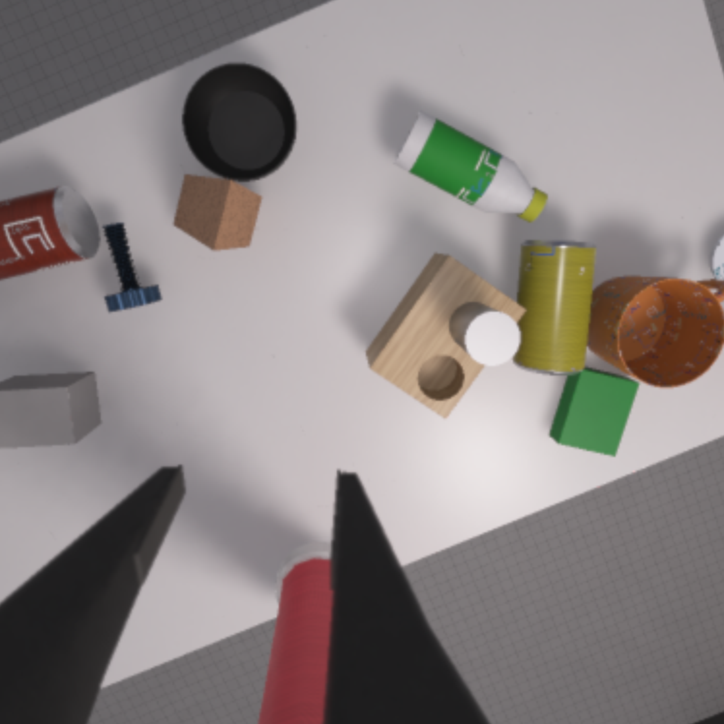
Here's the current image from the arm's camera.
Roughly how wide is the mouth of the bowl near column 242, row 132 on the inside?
96 mm
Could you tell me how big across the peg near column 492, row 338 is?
42 mm
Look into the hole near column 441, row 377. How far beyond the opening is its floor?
31 mm
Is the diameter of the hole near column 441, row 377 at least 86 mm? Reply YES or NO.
NO
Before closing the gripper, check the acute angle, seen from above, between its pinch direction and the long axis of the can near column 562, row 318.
90 degrees
